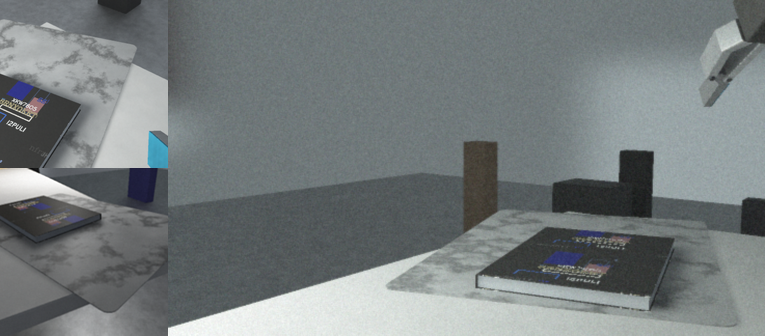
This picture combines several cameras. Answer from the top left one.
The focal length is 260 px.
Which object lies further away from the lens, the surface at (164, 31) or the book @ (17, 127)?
The surface at (164, 31), it's more distant.
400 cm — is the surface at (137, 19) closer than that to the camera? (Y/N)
Y
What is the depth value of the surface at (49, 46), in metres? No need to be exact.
About 0.54 m from the camera.
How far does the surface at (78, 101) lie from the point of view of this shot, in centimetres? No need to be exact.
Roughly 43 cm.
